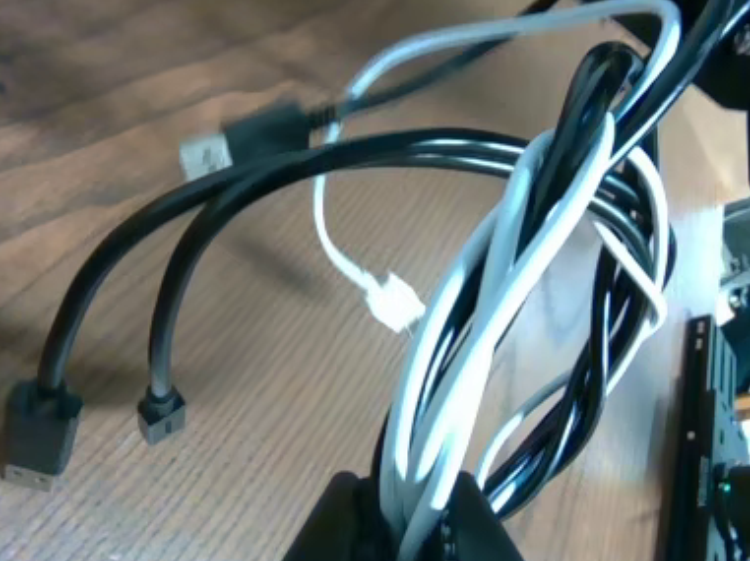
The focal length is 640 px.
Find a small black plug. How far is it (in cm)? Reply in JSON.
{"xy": [42, 412], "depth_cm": 16.1}
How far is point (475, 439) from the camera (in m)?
0.31
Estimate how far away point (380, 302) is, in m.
0.29
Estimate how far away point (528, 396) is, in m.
0.36
